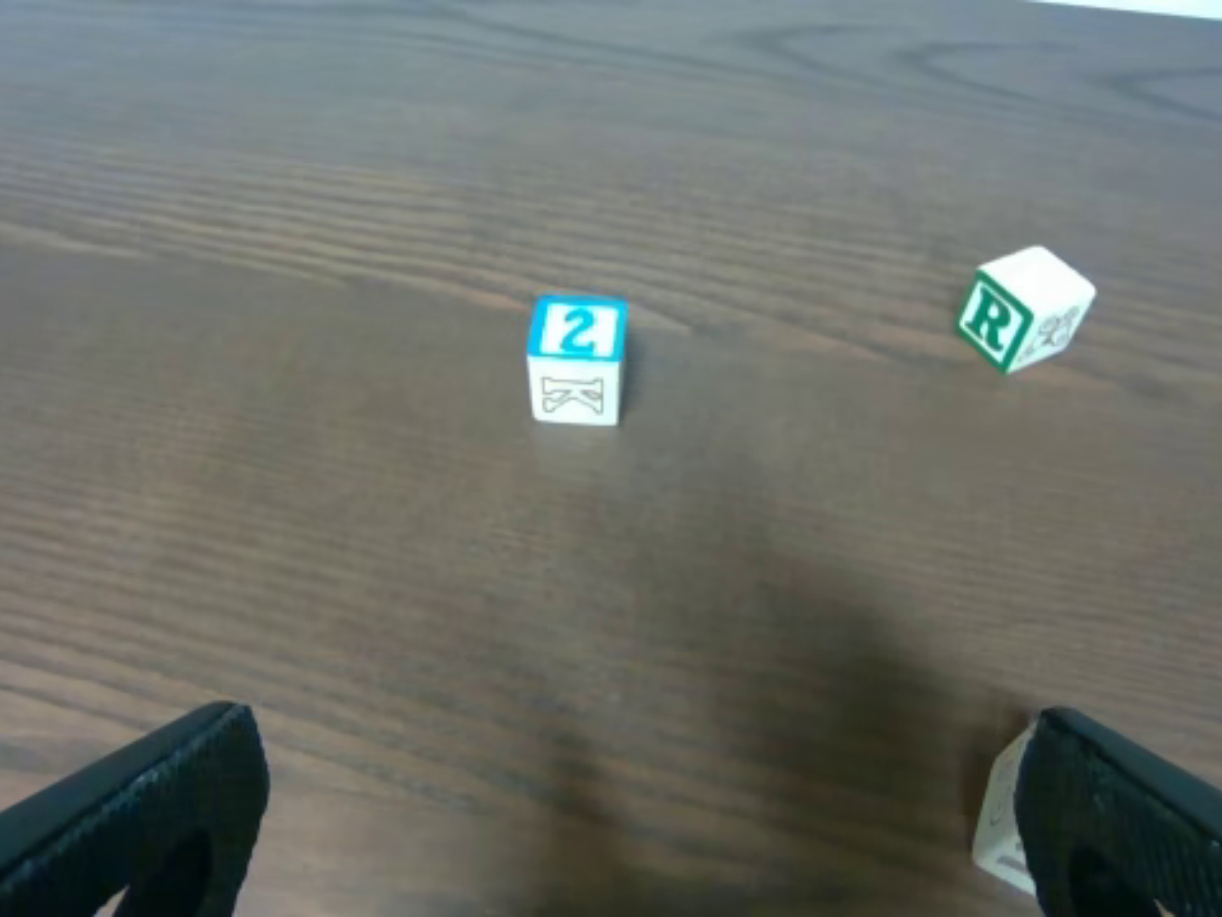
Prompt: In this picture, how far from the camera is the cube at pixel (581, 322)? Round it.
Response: 10 in

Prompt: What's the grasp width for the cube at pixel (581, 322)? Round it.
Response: 1 in

